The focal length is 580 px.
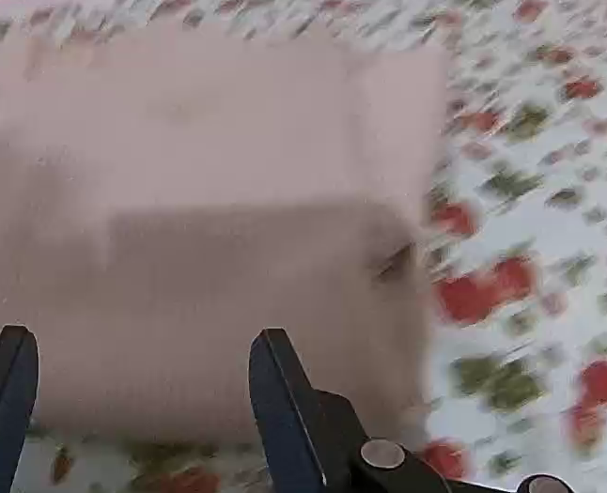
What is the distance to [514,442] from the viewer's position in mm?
181

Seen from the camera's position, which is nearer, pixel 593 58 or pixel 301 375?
pixel 301 375

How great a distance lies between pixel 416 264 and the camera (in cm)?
21.6

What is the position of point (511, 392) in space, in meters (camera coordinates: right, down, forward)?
(0.074, 0.050, 0.188)

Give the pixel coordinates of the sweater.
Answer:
[85,234]

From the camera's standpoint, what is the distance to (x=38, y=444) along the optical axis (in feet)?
0.623

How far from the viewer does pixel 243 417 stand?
17.3cm

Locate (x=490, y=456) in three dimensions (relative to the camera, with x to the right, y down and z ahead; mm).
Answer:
(66, 70, 180)

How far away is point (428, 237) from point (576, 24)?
235 mm

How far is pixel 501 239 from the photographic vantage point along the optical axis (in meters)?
0.220

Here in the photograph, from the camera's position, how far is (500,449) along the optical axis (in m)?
0.180

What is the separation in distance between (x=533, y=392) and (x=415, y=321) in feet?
0.166

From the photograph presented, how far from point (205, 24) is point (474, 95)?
0.203 m

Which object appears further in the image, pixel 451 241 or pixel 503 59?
pixel 503 59

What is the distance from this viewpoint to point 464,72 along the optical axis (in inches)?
12.13

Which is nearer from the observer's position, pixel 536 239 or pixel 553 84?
pixel 536 239

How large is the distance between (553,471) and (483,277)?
0.249 ft

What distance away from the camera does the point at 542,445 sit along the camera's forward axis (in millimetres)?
179
